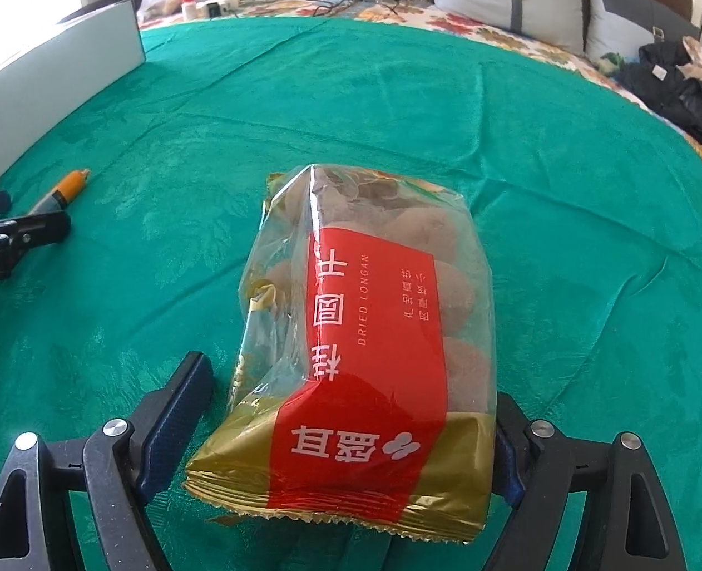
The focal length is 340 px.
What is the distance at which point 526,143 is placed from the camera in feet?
0.714

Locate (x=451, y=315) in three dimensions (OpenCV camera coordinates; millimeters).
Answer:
(25, 8, 83)

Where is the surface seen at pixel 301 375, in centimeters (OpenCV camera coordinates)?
(-1.0, 1.9, 7.0)

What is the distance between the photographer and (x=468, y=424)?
0.226ft

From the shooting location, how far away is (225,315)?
129mm

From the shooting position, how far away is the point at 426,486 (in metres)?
0.067

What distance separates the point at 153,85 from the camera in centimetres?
27.1

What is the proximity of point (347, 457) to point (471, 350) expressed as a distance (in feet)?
0.126

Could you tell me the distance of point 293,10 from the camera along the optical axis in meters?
0.757

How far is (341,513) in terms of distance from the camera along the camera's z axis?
65 millimetres

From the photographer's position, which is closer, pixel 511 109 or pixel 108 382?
pixel 108 382

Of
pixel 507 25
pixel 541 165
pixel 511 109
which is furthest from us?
pixel 507 25

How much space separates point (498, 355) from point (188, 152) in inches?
8.34

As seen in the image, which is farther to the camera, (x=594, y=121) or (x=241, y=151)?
(x=594, y=121)

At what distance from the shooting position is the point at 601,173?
0.679 ft

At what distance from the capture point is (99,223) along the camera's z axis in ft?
0.511

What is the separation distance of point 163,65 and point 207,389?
409 millimetres

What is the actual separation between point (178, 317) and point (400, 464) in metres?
0.104

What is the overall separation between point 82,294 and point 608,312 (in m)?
0.260

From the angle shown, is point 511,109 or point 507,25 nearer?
point 511,109

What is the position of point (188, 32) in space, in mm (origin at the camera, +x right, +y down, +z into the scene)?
(-264, -423, 409)

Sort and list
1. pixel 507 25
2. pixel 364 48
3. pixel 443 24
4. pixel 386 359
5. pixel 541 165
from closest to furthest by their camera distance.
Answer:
pixel 386 359, pixel 541 165, pixel 364 48, pixel 443 24, pixel 507 25

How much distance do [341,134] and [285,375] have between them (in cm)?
17.6
